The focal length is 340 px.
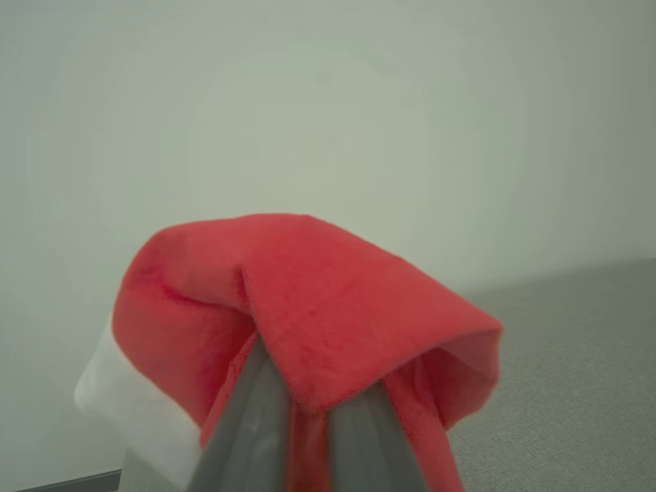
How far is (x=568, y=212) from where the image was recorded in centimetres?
49.2

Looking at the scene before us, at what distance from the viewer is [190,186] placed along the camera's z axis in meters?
0.373

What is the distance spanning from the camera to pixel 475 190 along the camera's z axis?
1.471 ft

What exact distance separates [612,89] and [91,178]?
618 millimetres

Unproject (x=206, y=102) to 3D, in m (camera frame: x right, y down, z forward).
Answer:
(-0.121, -0.142, 0.340)

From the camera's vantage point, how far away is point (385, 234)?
453 mm

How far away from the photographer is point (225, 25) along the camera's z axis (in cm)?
31.6

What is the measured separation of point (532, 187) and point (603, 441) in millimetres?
319

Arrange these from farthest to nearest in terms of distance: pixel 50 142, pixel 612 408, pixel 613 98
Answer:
pixel 613 98, pixel 50 142, pixel 612 408

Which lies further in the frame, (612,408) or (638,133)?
(638,133)

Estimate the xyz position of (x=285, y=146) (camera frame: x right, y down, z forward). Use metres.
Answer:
(-0.046, -0.109, 0.376)

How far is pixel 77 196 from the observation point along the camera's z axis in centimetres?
35.1

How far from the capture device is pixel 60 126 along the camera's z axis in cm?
32.0

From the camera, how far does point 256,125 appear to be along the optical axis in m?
0.360

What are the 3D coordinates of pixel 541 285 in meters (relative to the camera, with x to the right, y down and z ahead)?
(0.315, 0.058, 0.489)

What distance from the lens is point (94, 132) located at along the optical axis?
12.98 inches

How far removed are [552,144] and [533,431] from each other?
35.3cm

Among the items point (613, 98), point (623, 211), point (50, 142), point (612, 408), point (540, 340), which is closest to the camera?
point (612, 408)

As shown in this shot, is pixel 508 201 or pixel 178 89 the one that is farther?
pixel 508 201

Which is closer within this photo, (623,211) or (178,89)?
(178,89)

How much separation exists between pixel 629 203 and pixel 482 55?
351 millimetres

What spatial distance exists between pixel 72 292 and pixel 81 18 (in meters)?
0.292

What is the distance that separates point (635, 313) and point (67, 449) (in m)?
0.818
